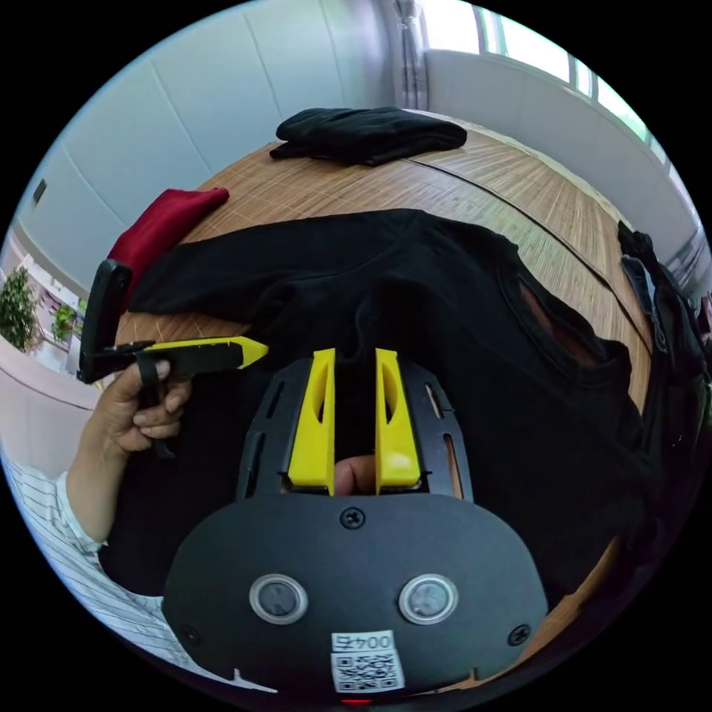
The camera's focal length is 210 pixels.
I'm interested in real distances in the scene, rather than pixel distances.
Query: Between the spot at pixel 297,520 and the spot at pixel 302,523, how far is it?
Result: 0.002 meters
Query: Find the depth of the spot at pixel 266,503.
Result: 0.047 meters
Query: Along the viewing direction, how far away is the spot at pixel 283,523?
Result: 0.043 meters
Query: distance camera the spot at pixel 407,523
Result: 0.043 meters
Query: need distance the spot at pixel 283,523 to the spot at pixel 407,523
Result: 0.033 meters
